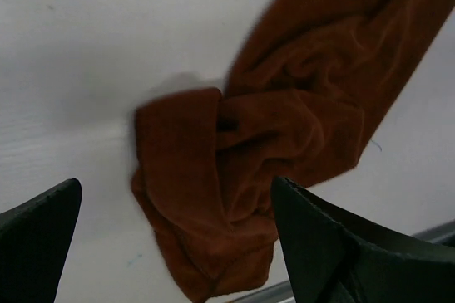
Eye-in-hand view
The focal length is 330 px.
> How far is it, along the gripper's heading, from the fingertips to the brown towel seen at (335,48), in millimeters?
Measured along the approach axis, the fingertips are short of the brown towel seen at (335,48) by 150 mm.
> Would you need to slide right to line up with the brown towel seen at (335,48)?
Yes
